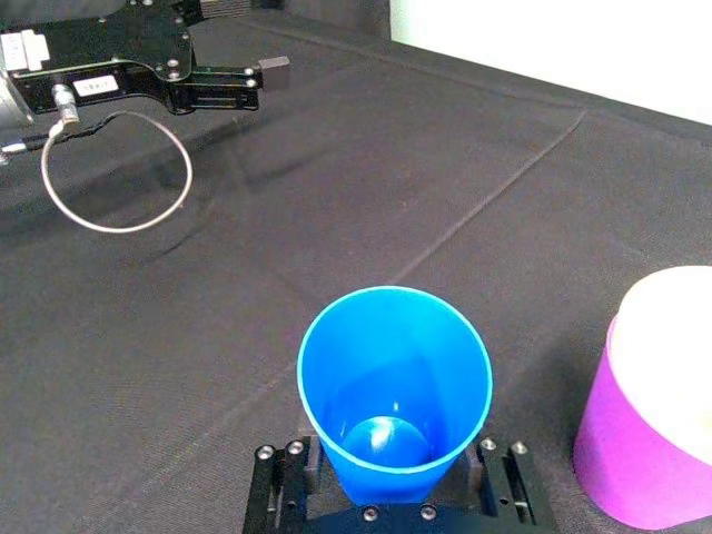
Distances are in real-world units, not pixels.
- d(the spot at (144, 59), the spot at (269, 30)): 45.1 centimetres
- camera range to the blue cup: 18.5 centimetres
